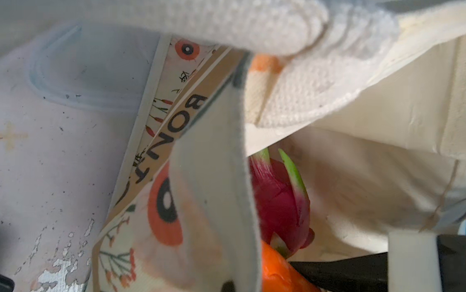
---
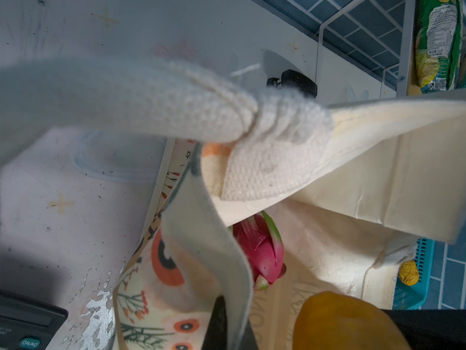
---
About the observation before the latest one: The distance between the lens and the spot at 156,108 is 30.8 cm.
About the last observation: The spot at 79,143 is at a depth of 23.9 cm.
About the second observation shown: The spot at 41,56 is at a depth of 22.2 cm.
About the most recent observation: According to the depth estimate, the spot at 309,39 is 44.4 cm from the camera.
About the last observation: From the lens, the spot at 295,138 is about 6.1 cm away.
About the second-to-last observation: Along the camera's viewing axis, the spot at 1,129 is 25.0 cm out.
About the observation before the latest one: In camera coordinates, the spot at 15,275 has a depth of 26.6 cm.
